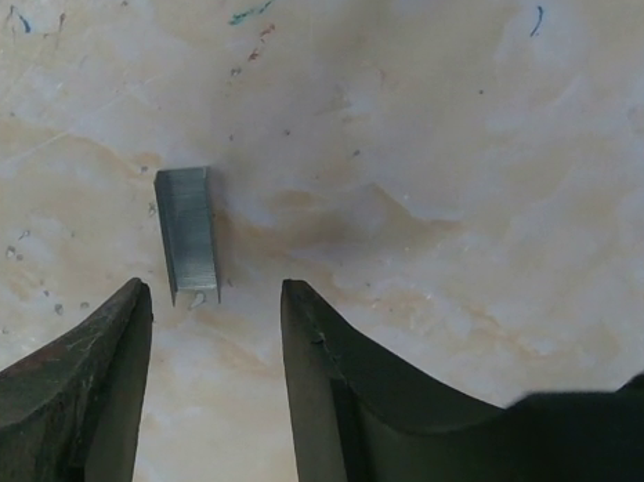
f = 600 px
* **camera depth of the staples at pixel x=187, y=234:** 157 mm
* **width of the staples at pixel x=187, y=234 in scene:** 13 mm
